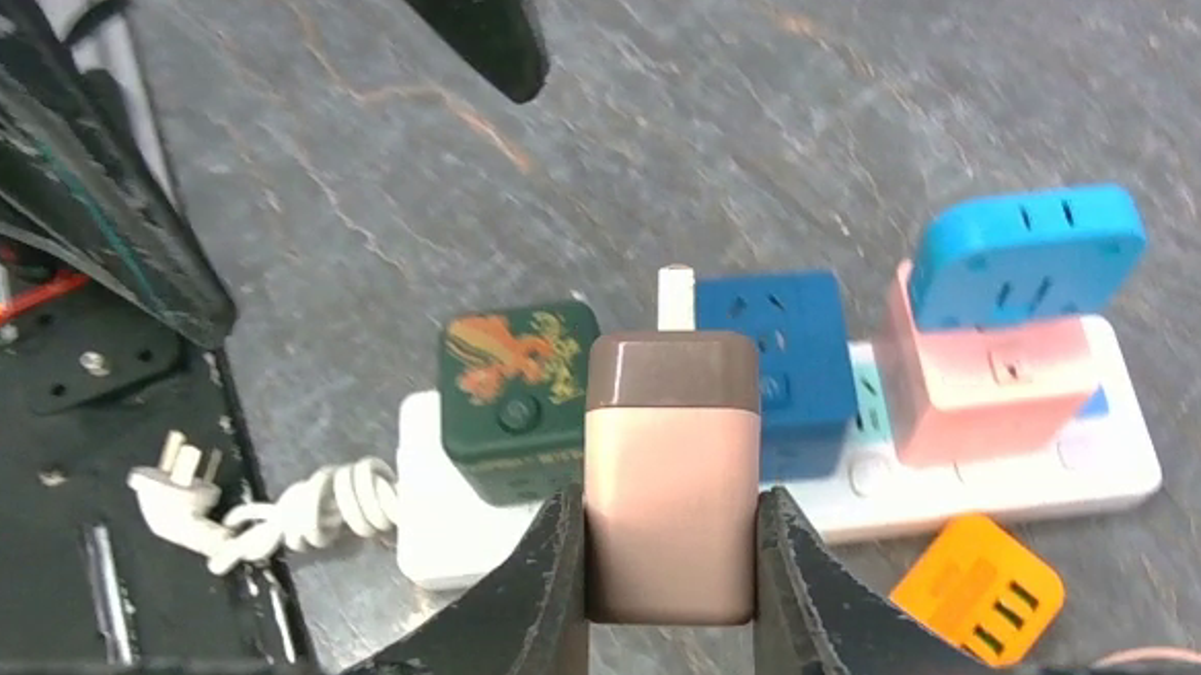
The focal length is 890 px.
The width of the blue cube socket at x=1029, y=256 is 0.067 m.
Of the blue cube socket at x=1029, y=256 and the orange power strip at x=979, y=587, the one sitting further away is the orange power strip.
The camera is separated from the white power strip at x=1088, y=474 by 0.346 m.
